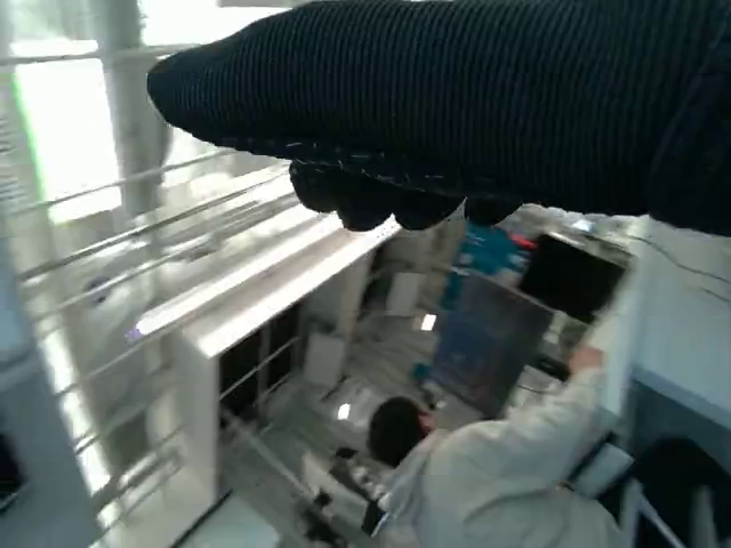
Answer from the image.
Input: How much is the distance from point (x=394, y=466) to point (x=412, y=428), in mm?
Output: About 112 millimeters.
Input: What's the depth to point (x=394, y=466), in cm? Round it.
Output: 126 centimeters from the camera.
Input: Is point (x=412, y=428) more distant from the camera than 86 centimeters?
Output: Yes.
